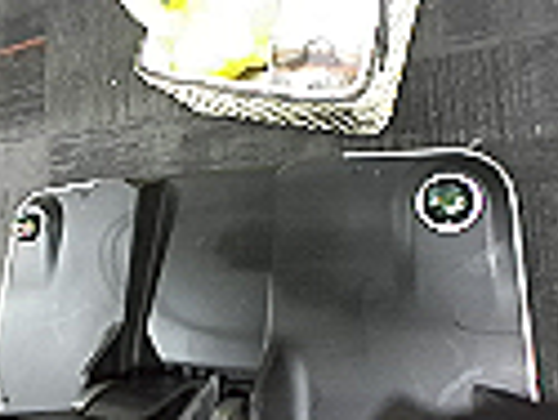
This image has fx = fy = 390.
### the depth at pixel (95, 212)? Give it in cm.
about 52.1 cm

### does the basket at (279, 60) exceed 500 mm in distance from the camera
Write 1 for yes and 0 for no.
1

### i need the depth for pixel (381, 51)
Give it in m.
about 0.502 m

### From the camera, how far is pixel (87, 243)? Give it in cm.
about 51.7 cm

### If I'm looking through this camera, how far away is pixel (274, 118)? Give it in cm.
about 68.7 cm

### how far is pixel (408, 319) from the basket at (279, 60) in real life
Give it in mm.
about 470 mm

